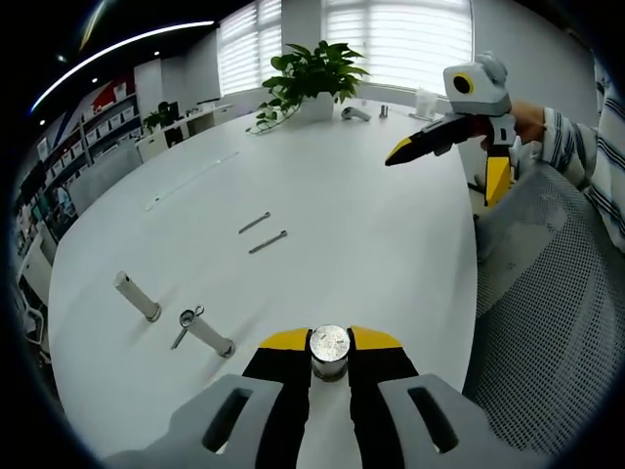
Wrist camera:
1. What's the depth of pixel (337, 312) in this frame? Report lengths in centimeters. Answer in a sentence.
It's 17.9 centimetres away.
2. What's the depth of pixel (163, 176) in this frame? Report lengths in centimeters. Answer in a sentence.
It's 45.4 centimetres away.
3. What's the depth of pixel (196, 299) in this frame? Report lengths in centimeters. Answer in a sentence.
It's 18.4 centimetres away.
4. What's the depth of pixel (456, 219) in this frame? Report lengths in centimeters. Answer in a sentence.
It's 27.6 centimetres away.
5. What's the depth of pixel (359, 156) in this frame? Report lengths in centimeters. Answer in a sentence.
It's 44.3 centimetres away.
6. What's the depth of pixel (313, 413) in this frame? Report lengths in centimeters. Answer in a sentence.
It's 11.3 centimetres away.
